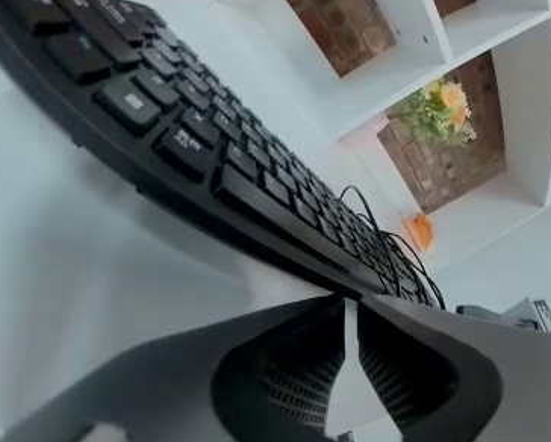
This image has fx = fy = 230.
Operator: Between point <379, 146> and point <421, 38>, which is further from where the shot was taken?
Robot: It's point <379, 146>.
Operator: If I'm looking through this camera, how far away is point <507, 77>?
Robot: Somewhere near 0.319 m.
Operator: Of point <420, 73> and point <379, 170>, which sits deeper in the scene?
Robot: Point <379, 170> lies farther out.
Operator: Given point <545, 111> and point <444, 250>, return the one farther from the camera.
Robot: Point <444, 250> is the farther one.
